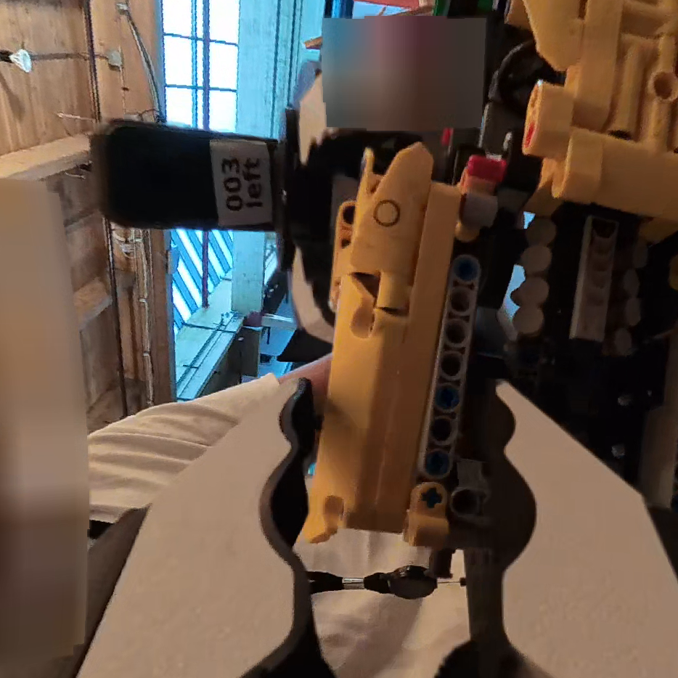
I'd like the distance from the camera to the point at (305, 223).
[a] 1.5 inches [b] 5.7 inches [c] 2.9 inches [d] 11.1 inches
Answer:
[d] 11.1 inches
From this vantage point, how far off is the point at (324, 312)?
[a] 2.0 inches [b] 4.2 inches [c] 8.5 inches
Answer:
[c] 8.5 inches
Find the distance between the point at (324, 312) and the point at (391, 427).
[a] 6.2 inches [b] 1.8 inches [c] 11.6 inches [d] 3.4 inches
Answer:
[d] 3.4 inches
I want to know how far the point at (391, 427) is from the camera.
[a] 10.7 inches [b] 5.4 inches
Answer:
[b] 5.4 inches
From the camera's point of view, is the point at (7, 91) or the point at (237, 635) farther away?
[a] the point at (7, 91) [b] the point at (237, 635)
Answer:
[a] the point at (7, 91)
Estimate the distance that separates the point at (7, 91) and the point at (305, 223).
[a] 200.7 inches [b] 851.6 inches [c] 413.4 inches
Answer:
[a] 200.7 inches
